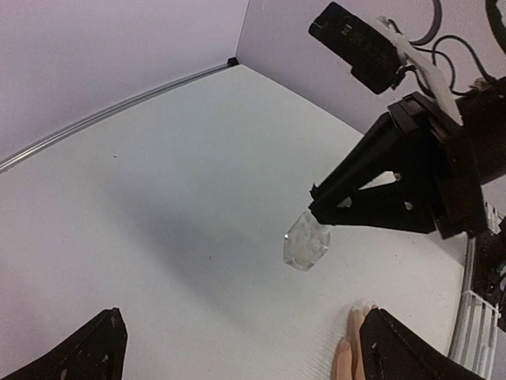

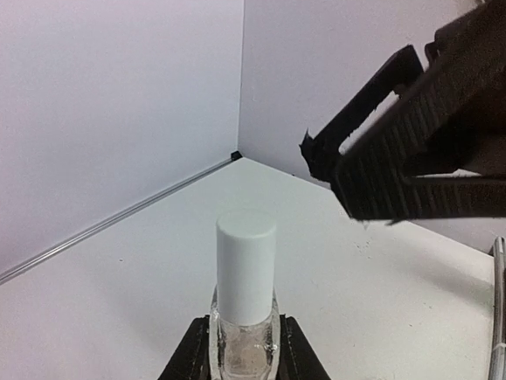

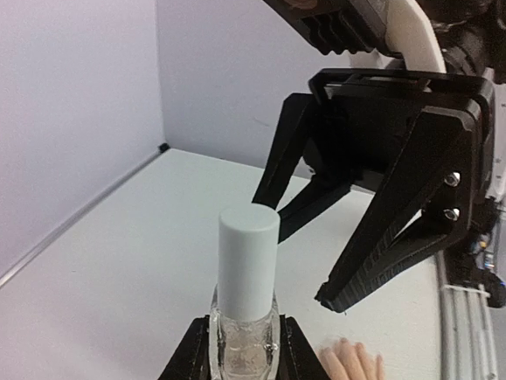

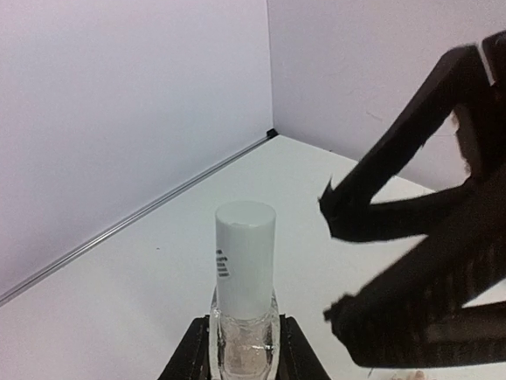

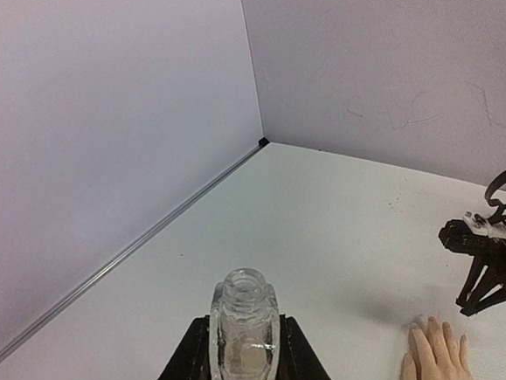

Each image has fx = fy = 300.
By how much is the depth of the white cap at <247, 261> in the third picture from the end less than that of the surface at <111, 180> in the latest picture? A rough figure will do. 482 mm
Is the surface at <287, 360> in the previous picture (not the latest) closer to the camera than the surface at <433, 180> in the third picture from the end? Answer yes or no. yes
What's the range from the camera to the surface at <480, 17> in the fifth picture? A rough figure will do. about 412 mm
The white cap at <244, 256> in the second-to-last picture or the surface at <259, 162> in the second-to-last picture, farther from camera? the surface at <259, 162> in the second-to-last picture
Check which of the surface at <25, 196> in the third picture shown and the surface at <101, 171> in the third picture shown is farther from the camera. the surface at <101, 171> in the third picture shown
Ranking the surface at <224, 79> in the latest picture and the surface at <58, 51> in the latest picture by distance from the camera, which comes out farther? the surface at <224, 79> in the latest picture
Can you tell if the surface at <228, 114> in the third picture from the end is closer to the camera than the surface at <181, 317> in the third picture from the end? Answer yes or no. no
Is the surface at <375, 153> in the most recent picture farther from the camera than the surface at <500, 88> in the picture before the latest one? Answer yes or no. yes
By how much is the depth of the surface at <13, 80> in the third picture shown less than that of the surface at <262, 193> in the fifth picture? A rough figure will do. 312 mm
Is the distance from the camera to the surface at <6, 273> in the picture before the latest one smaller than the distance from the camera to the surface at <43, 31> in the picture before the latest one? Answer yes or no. no
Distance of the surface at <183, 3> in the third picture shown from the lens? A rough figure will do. about 643 mm
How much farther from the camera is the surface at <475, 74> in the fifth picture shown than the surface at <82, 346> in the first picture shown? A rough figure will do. 417 mm
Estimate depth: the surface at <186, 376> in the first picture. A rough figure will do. about 266 mm
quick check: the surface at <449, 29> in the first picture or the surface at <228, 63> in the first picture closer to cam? the surface at <449, 29> in the first picture
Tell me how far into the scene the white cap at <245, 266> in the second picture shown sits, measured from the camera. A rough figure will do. about 72 mm
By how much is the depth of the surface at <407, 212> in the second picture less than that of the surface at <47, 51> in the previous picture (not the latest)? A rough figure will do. 294 mm
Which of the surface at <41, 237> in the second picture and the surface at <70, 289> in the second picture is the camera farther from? the surface at <41, 237> in the second picture
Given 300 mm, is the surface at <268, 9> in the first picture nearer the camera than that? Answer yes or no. no
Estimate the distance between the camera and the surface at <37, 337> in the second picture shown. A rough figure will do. about 312 mm
